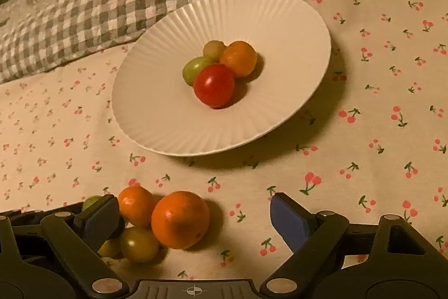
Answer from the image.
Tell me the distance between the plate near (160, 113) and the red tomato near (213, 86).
Roughly 5.9 cm in a straight line.
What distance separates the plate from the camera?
About 28.1 cm from the camera.
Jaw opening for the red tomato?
About 3.5 cm, judging by the image.
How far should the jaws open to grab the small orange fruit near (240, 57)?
Approximately 3.2 cm.
